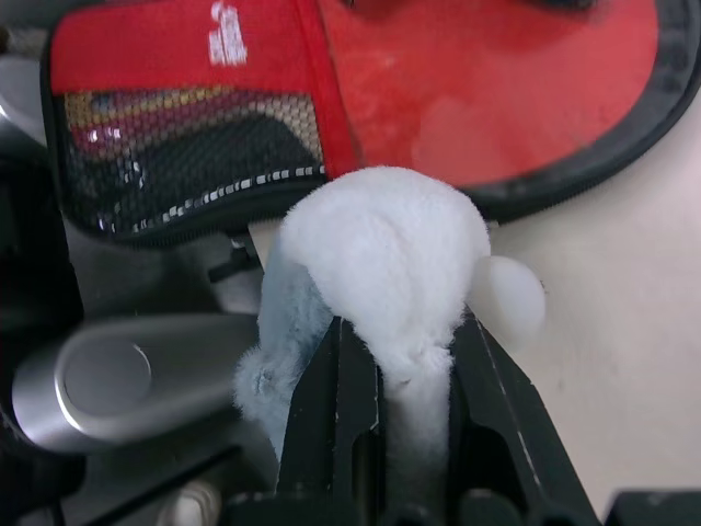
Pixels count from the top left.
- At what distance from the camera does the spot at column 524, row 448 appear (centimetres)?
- Approximately 5.8 centimetres
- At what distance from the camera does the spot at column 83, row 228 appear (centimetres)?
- Approximately 20.0 centimetres
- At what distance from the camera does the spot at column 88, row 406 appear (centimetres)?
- Approximately 27.4 centimetres
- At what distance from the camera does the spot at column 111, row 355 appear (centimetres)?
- Approximately 29.8 centimetres
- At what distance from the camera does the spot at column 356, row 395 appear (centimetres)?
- Approximately 6.4 centimetres
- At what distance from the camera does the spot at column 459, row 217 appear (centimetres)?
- Approximately 8.3 centimetres
